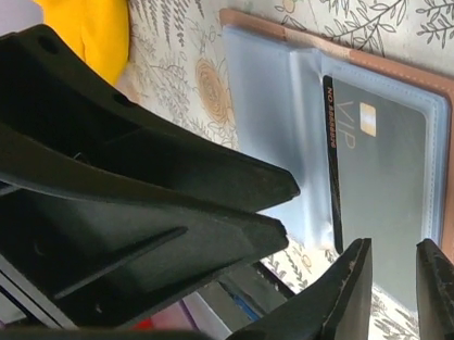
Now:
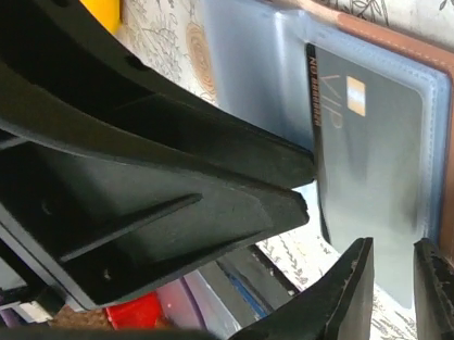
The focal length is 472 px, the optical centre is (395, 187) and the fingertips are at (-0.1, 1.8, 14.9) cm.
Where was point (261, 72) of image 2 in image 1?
[277, 102]
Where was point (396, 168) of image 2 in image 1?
[403, 179]
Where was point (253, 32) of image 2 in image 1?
[270, 68]
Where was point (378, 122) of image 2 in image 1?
[386, 140]
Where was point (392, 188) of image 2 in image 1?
[399, 196]
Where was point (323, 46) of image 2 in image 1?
[339, 77]
